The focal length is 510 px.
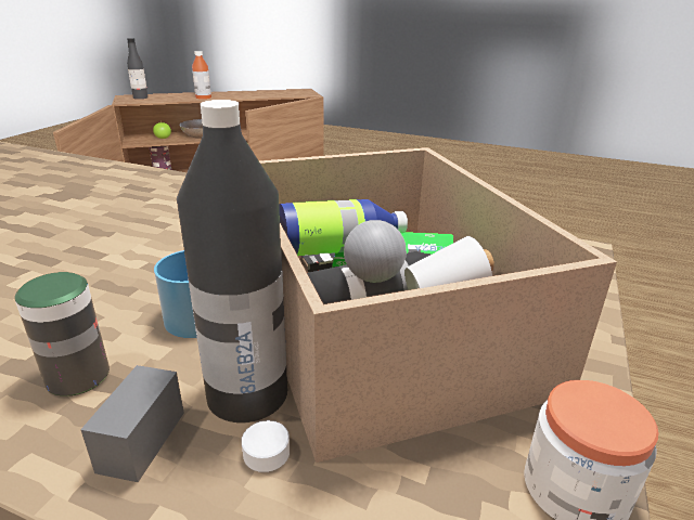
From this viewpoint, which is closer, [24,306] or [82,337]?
[24,306]

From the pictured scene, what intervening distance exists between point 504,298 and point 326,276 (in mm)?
192

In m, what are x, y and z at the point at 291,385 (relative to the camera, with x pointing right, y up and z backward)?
(-0.062, -0.138, -0.560)

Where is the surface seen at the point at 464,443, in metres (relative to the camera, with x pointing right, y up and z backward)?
(0.117, -0.182, -0.503)

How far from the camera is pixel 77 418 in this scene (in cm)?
52.2

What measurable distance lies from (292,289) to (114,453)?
0.210m

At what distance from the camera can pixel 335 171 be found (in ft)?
2.538

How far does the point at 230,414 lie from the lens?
0.517m

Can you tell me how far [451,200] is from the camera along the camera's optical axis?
748mm

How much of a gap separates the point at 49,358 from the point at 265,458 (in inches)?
9.88

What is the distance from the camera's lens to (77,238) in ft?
2.896

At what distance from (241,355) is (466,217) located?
15.22 inches

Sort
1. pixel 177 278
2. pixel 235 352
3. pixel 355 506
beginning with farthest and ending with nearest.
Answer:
pixel 177 278, pixel 235 352, pixel 355 506

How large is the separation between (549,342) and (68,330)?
48.4 cm

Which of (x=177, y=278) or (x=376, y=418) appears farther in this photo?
(x=177, y=278)

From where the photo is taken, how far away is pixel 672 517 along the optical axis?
1413mm

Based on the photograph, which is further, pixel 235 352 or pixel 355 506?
pixel 235 352

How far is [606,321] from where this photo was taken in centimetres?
69.5

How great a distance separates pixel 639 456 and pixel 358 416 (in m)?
0.226

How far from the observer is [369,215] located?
0.654m

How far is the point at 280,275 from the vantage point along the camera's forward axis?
48.1 centimetres

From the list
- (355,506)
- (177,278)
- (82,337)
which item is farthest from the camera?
(177,278)

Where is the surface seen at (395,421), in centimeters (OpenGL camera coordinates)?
(4.6, -15.6, -48.9)
